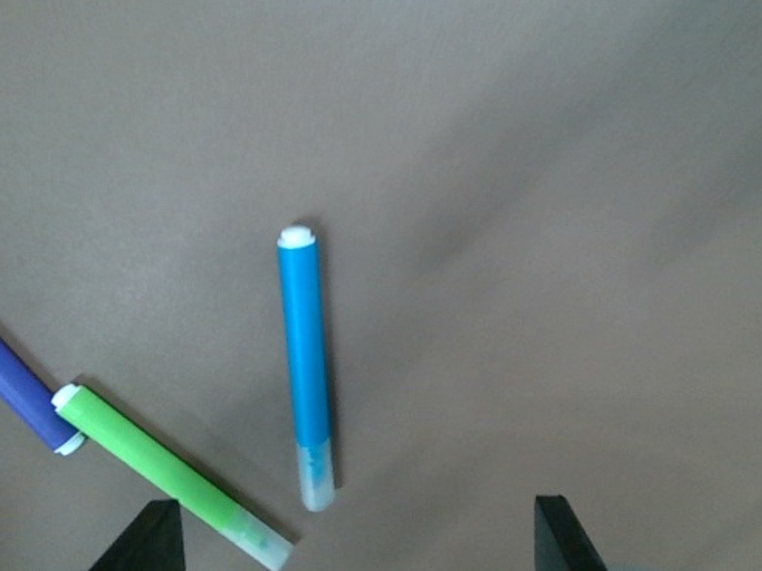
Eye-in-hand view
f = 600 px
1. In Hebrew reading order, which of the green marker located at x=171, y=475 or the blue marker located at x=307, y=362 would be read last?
The green marker.
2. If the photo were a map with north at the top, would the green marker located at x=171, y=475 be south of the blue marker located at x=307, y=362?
Yes.
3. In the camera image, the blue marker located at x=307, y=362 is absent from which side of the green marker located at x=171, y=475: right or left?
Left.
